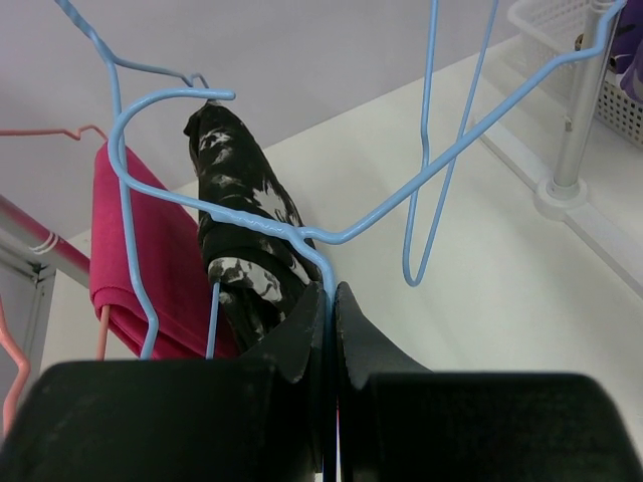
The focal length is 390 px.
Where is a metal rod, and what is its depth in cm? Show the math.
Position in the image: (43, 243)
Edges: (34, 254), (50, 231)
Span in the image = √((50 - 34)² + (254 - 231)²) = 28 px
Physical span ≈ 2.3 cm
Depth = focal length × physical span / span in the image = 390 × 2.3 / 28 = 32.0 cm
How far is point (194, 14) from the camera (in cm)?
54.0
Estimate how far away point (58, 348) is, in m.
0.605
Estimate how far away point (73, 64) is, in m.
0.541
